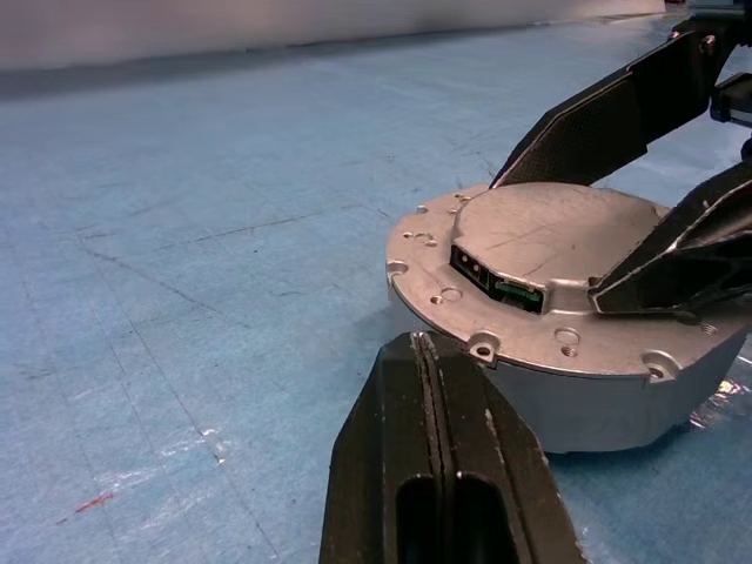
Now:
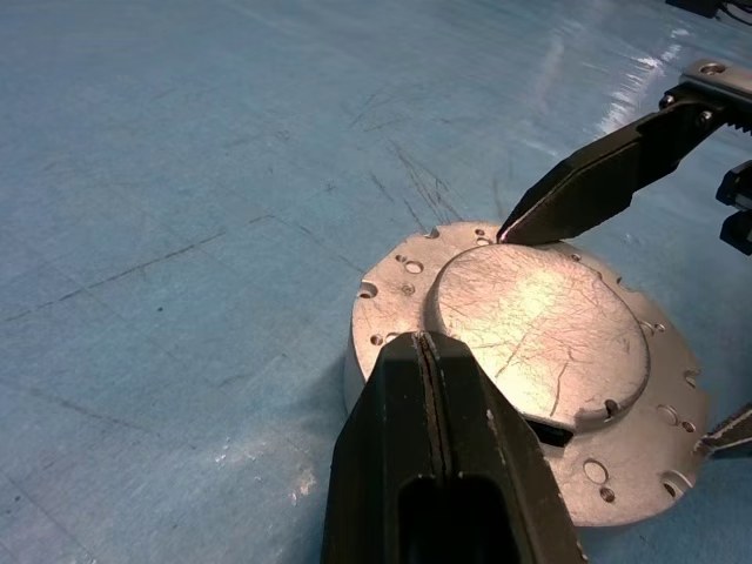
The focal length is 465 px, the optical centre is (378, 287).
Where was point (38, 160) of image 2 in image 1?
[211, 171]
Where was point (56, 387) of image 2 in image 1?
[174, 282]
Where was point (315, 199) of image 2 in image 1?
[400, 196]
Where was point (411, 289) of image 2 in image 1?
[423, 209]
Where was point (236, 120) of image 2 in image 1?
[355, 150]
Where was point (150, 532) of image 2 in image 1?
[198, 367]
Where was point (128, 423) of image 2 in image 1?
[209, 307]
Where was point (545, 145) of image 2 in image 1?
[656, 165]
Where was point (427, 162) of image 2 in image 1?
hidden
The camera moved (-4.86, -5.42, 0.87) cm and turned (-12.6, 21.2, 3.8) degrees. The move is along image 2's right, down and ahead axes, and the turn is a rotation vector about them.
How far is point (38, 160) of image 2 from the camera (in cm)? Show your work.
Match in image 1: (211, 171)
Lens distortion: too large to triangulate
Depth ~ 17.5 cm
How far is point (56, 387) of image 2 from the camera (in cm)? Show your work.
Match in image 1: (174, 282)
Lens distortion: small
Without the rotation = (174, 282) rotated by (12.6, -21.2, -3.8) degrees = (-100, 185)
Shift in y = 185 - 387 = -202 px
Pixels from centre = 185 - 287 = -102 px
Depth = (focal length * move down - pixels from centre * move ahead) / shift = (465 * (-5.42) - (-102) * 0.87) / (-202) = (-2520.3 - (-88.74)) / (-202) = -2431.56 / (-202) = 12.0 cm
